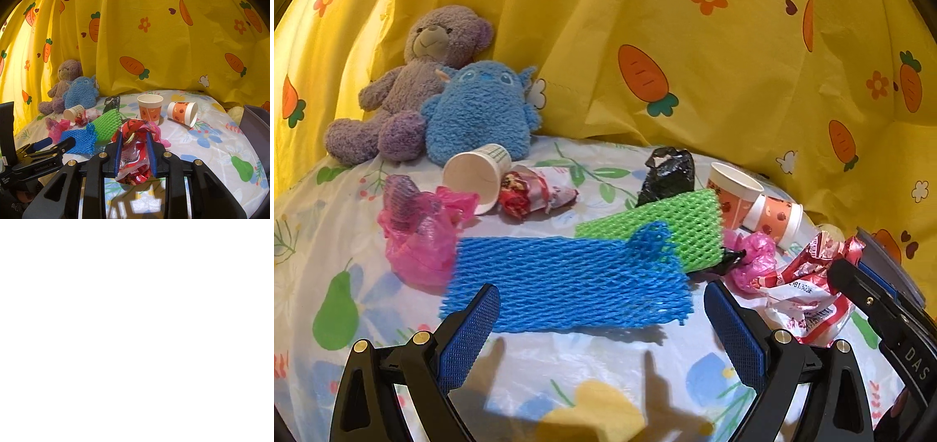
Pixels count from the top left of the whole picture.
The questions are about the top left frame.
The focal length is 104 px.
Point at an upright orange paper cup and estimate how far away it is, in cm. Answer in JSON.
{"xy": [149, 108], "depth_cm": 25.8}
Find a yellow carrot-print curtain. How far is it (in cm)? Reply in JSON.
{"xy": [168, 50], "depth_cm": 35.5}
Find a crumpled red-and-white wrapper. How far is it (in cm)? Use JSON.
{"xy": [135, 151], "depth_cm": 11.6}
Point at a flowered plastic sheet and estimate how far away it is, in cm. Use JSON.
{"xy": [211, 151], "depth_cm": 17.5}
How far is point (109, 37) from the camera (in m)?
0.360
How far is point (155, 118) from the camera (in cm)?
27.6
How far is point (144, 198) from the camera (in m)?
0.124
